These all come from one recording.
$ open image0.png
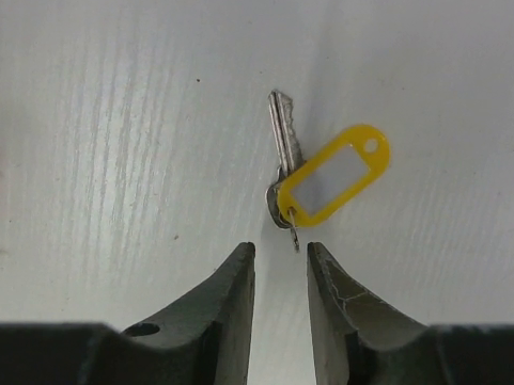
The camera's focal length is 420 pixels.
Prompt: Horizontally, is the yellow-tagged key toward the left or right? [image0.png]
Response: Right

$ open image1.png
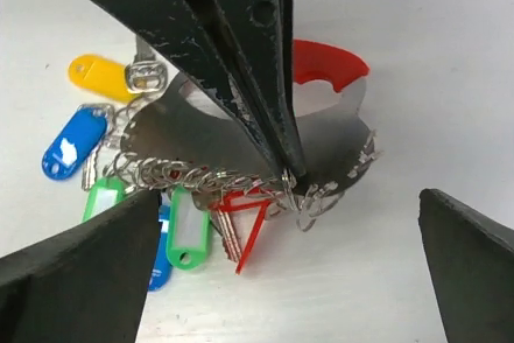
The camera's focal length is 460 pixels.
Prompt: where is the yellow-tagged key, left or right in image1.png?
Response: Left

